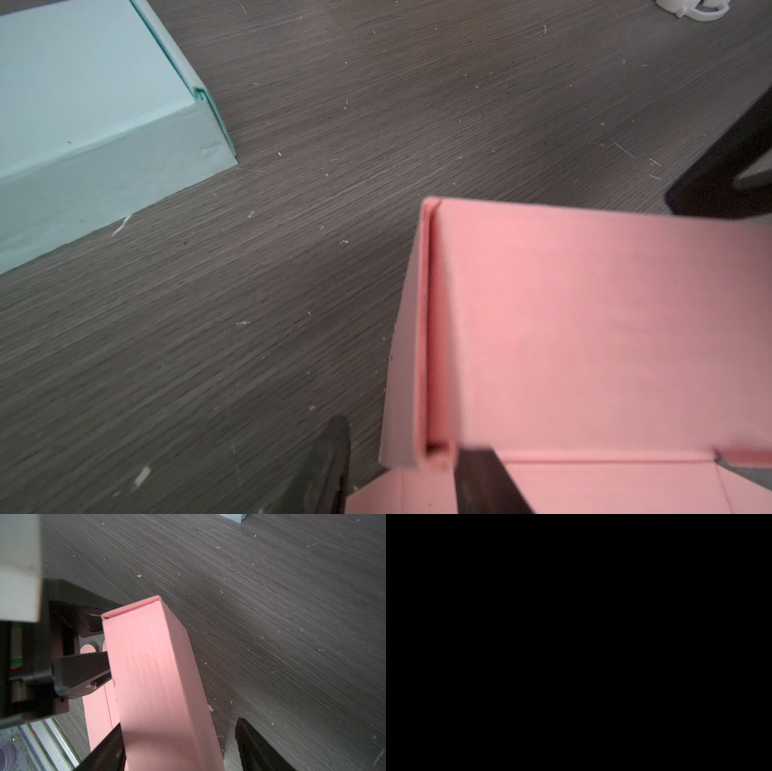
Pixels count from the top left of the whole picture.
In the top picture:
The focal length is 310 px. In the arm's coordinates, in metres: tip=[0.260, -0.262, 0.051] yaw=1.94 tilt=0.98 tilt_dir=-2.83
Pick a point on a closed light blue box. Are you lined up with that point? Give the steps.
Closed light blue box: pixel (46, 117)
Going straight down, the gripper lands at: (388, 437)
Error right in the picture ≈ -0.151 m
Error up in the picture ≈ 0.113 m
Picture right, in the arm's axes = (cos(yaw), sin(yaw)) = (cos(1.94), sin(1.94)) = (-0.361, 0.933)
Picture up, in the arm's axes = (-sin(yaw), cos(yaw)) = (-0.933, -0.361)
Move = error right × picture right + error up × picture up = -0.151 × (-0.361, 0.933) + 0.113 × (-0.933, -0.361) = (-0.051, -0.182) m
Target = tip + move = (0.260, -0.262) + (-0.051, -0.182) = (0.209, -0.444) m
Length of the move = √((-0.051)² + (-0.182)²) = 0.189 m
Lined up (within 0.02 m)? 0.189 ≥ 0.02, so no
